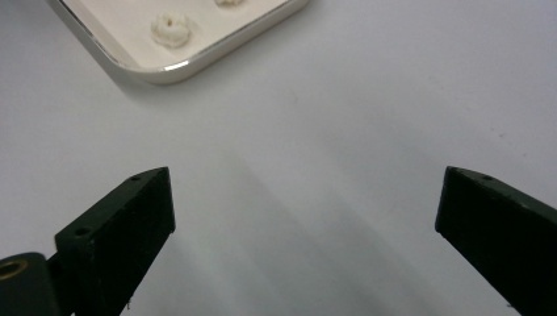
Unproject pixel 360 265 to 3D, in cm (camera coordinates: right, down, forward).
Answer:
(3.6, 4.7, 12.5)

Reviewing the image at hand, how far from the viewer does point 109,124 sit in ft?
0.493

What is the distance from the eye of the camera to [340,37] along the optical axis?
7.37 inches

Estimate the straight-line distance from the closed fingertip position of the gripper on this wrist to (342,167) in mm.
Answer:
41

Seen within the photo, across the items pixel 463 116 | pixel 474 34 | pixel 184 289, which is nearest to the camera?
pixel 184 289

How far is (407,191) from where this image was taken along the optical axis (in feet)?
0.466

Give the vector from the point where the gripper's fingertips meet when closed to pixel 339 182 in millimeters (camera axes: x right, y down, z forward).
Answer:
(22, 6, 30)

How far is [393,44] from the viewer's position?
18.7 centimetres

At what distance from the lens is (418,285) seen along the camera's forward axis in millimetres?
123

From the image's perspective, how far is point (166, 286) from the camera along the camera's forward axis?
118mm

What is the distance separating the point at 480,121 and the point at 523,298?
12.7 centimetres

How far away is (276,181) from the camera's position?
14.1 centimetres

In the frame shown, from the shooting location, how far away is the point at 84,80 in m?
0.162

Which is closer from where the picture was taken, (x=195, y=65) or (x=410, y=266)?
(x=410, y=266)

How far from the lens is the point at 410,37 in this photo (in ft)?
0.625

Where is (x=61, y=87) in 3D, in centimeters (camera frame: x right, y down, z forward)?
(-12.2, -3.9, 15.9)

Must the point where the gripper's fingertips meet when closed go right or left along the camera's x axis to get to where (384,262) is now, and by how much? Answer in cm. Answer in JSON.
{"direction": "right", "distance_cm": 3.8}

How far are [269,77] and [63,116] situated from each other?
114 millimetres

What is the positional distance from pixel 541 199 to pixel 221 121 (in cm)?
17.0

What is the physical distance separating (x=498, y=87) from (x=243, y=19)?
0.166m

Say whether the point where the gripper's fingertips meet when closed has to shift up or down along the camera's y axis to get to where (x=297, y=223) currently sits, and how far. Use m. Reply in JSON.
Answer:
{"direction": "down", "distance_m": 0.024}

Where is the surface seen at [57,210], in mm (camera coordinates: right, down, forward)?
(-101, 24, 129)

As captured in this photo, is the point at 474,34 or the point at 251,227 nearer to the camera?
the point at 251,227

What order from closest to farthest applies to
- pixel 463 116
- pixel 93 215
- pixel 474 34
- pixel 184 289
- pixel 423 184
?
1. pixel 93 215
2. pixel 184 289
3. pixel 423 184
4. pixel 463 116
5. pixel 474 34

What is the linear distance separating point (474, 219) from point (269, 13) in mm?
147

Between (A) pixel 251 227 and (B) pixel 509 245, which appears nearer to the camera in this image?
(B) pixel 509 245
